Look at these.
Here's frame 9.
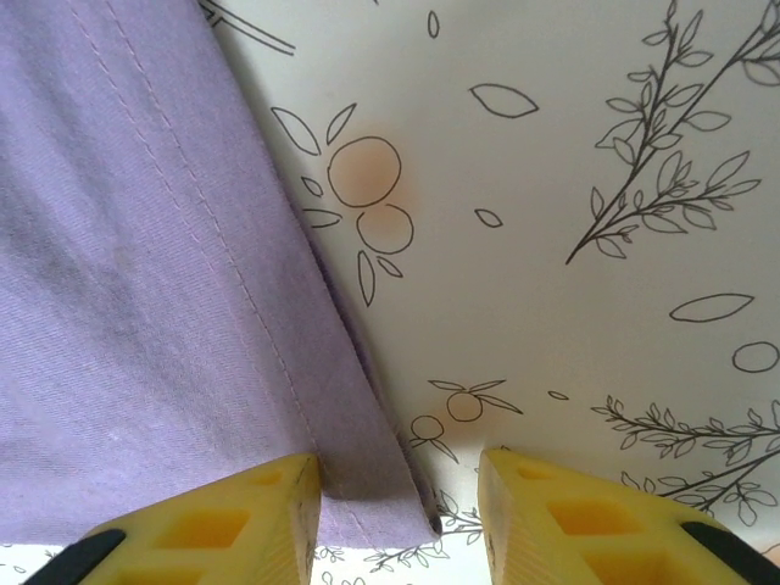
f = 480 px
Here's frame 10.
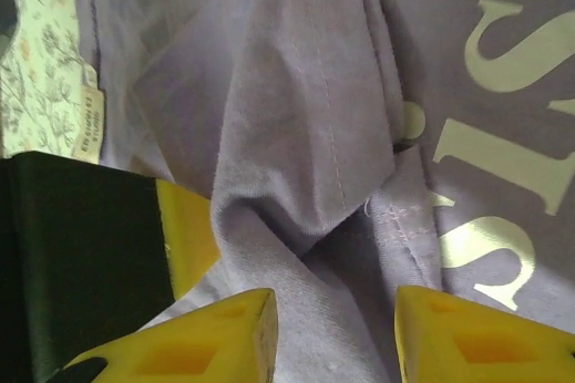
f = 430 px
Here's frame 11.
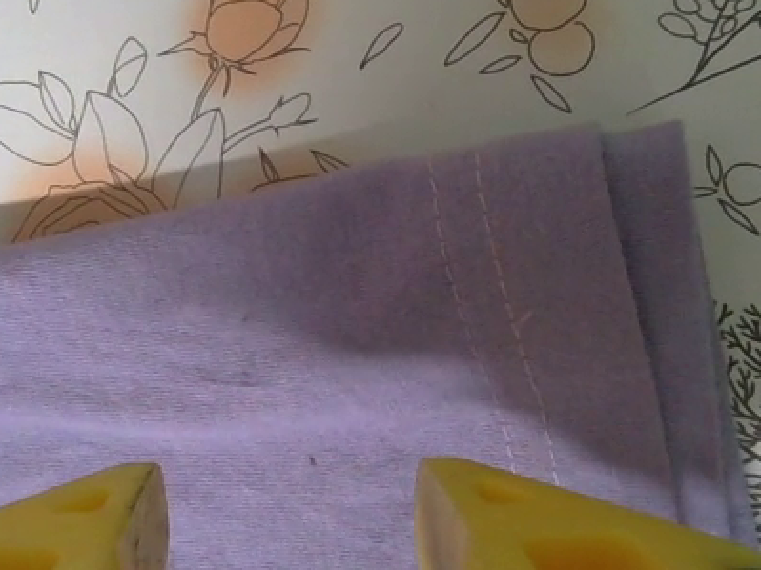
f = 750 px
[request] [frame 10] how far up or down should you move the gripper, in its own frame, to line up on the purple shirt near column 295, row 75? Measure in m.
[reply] Up: 0.035 m
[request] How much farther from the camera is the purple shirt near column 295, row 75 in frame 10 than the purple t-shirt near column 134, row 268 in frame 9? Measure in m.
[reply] 0.032 m
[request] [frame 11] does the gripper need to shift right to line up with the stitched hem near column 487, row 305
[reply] Yes
